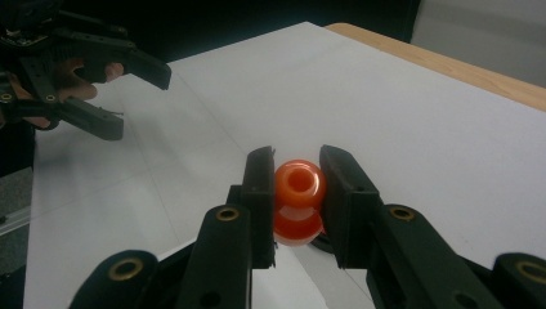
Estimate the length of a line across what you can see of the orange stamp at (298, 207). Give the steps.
True size ≈ 2.9 cm
Edges: (298, 245), (300, 160)
Apparent size = sqrt((300 - 298)^2 + (245 - 160)^2) = 85 px
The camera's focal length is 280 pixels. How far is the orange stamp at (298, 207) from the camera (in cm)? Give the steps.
Distance = focal length * true size / apparent size = 280 * 2.9 / 85 = 9.6 cm
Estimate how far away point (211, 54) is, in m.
0.484
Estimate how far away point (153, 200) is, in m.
0.256
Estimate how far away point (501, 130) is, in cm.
28.8
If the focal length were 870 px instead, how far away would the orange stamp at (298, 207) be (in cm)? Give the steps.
Distance = focal length * true size / apparent size = 870 * 2.9 / 85 = 29.7 cm
